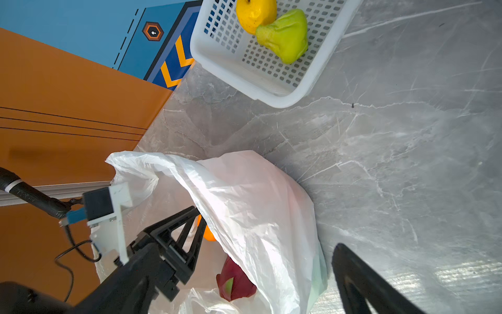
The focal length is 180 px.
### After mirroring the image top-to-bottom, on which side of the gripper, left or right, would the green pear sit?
right

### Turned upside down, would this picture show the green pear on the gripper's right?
no

